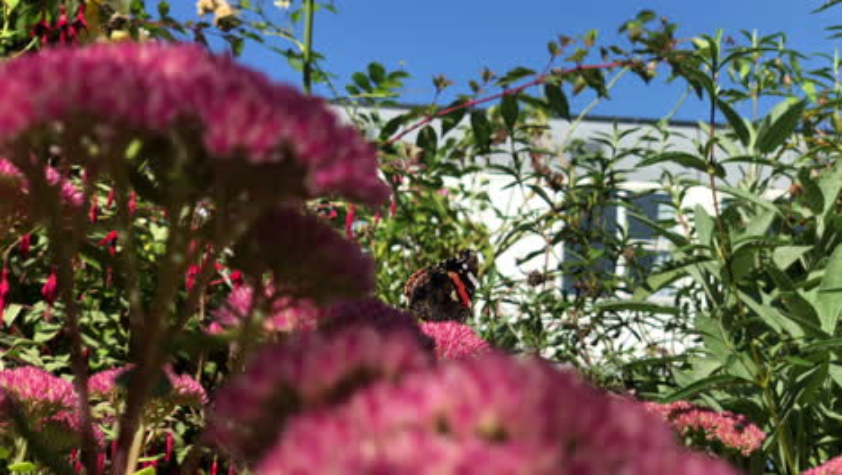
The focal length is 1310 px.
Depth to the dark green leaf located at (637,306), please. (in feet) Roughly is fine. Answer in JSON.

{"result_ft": 4}

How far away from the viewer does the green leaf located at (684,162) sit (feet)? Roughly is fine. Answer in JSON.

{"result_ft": 4}

